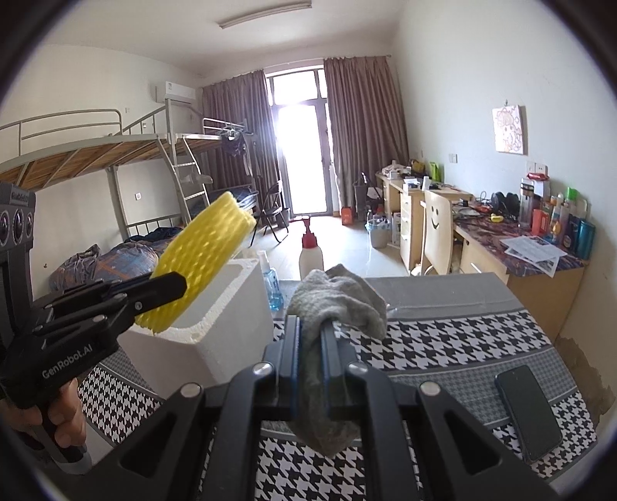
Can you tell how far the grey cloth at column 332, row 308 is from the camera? 11.9cm.
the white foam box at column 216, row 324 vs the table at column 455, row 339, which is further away The table.
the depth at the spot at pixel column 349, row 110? 303.0cm.
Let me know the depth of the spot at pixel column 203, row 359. 19.0cm.
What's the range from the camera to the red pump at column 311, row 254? 38.8cm.
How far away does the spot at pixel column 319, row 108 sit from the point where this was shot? 320.3cm.
